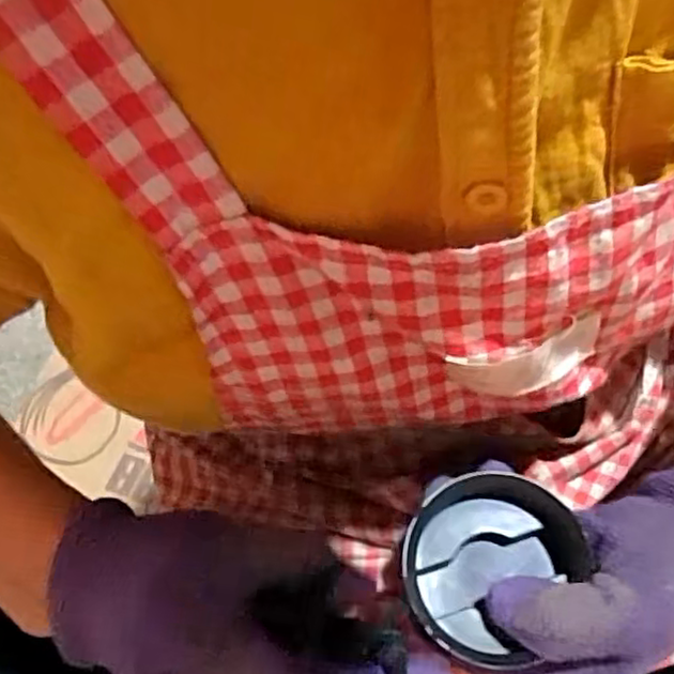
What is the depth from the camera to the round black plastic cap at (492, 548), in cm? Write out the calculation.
Opposite edges: (497, 470), (498, 673)
Actual size parallel to the image plane ≈ 8.4 cm
Size in the image = √((498 - 497)² + (673 - 470)²) = 203 px
Focal length ≈ 730 px
Depth = focal length × actual size / size in the image = 730 × 8.4 / 203 = 30.2 cm
